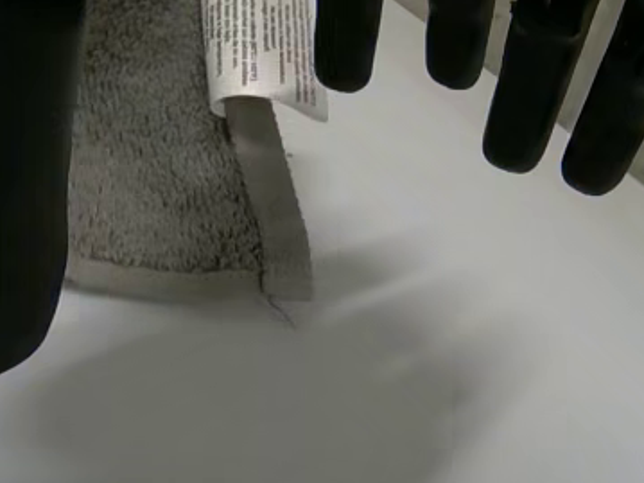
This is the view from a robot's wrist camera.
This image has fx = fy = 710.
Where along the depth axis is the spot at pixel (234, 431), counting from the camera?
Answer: about 18 cm
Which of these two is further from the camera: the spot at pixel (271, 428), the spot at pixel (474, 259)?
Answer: the spot at pixel (474, 259)
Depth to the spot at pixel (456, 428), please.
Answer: about 21 cm
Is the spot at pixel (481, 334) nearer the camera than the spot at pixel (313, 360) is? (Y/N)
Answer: N
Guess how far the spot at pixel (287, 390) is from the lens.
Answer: about 19 cm
